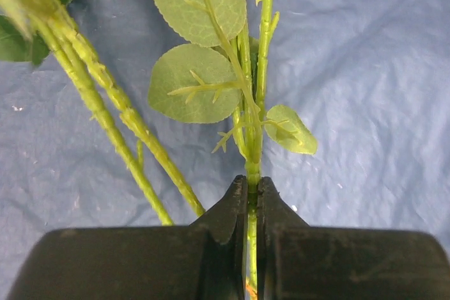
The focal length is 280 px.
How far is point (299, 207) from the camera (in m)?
0.18
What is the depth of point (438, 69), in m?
0.16
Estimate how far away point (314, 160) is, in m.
0.17
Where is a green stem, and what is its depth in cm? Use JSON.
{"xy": [69, 60], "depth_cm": 11.9}
